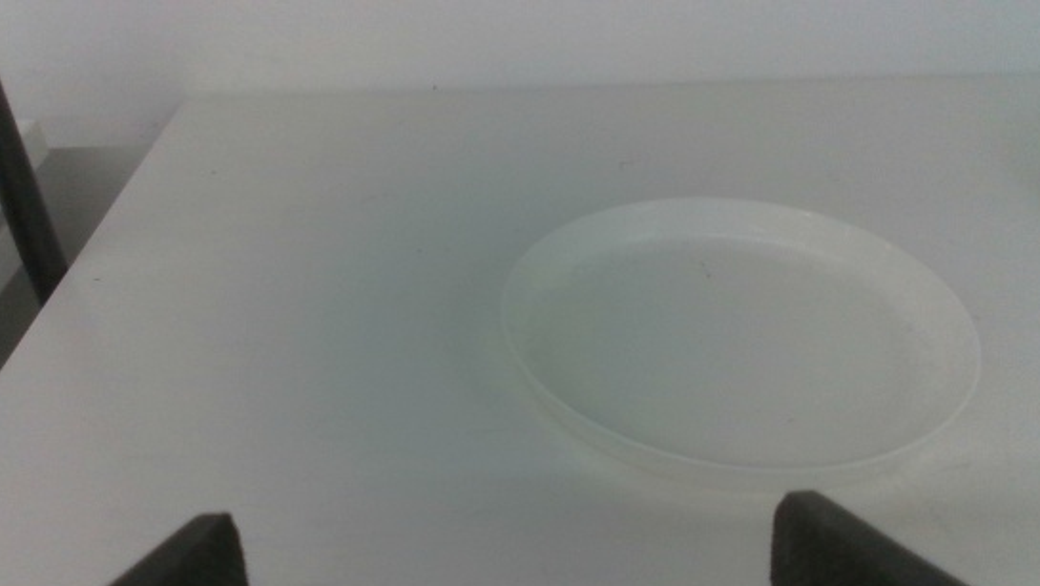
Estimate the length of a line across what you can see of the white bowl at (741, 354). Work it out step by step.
Physical size ≈ 19.2 cm
Opposite edges: (500, 305), (979, 363)
Size in pixels = √((979 − 500)² + (363 − 305)²) = 482 px
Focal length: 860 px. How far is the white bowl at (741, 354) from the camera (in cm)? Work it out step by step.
Depth = focal length × physical size ÷ size in pixels = 860 × 19.2 ÷ 482 = 34.3 cm
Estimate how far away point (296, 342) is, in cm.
38.0
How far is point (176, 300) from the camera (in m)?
0.409
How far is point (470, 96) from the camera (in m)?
0.607
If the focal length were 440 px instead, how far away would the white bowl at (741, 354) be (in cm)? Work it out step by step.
Depth = focal length × physical size ÷ size in pixels = 440 × 19.2 ÷ 482 = 17.5 cm
